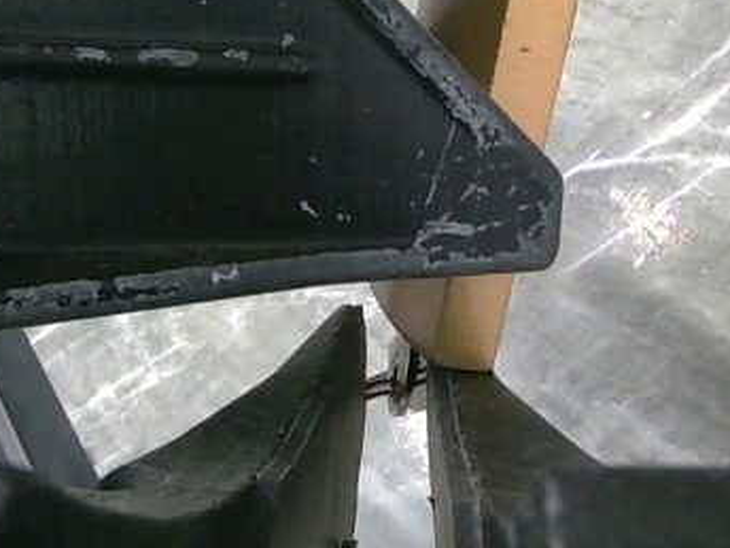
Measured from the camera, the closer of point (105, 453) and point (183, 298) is point (183, 298).
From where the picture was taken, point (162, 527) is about 4.4 cm away.
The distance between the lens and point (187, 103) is 8.4 cm.
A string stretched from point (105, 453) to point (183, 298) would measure 29.7 cm.
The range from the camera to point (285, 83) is 8.6 cm.
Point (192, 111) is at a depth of 8.5 cm.
